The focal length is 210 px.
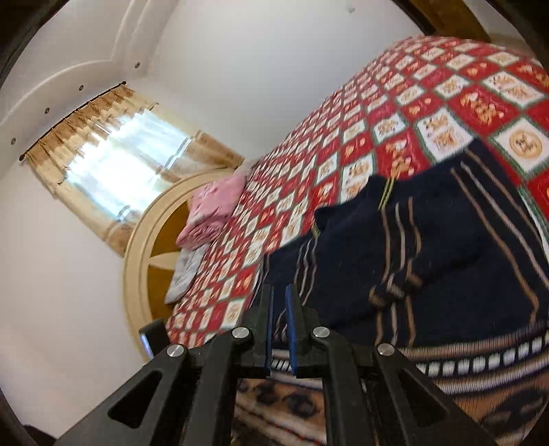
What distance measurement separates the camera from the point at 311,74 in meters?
1.489

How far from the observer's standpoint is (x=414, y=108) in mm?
308

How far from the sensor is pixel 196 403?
4.0 cm

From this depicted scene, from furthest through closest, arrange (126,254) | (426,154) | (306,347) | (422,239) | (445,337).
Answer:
(126,254) > (426,154) > (422,239) > (445,337) > (306,347)

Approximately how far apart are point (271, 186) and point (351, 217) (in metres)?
0.629

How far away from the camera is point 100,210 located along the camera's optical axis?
1200 millimetres

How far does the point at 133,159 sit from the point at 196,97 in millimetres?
1061

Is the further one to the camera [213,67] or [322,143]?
[213,67]

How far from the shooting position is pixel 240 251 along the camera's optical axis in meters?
0.710

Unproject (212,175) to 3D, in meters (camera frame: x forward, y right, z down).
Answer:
(1.850, -0.604, -0.577)

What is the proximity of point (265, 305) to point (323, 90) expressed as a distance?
2.038 meters

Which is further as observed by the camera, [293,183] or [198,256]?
[198,256]

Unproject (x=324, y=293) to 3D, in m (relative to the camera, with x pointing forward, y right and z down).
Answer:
(0.246, 0.057, 0.068)

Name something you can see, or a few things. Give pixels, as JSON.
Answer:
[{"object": "curtained window", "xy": [113, 168]}]

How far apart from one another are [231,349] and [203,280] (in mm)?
946

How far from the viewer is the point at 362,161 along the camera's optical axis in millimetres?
382

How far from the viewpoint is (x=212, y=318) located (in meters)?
0.574

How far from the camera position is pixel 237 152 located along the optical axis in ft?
7.290
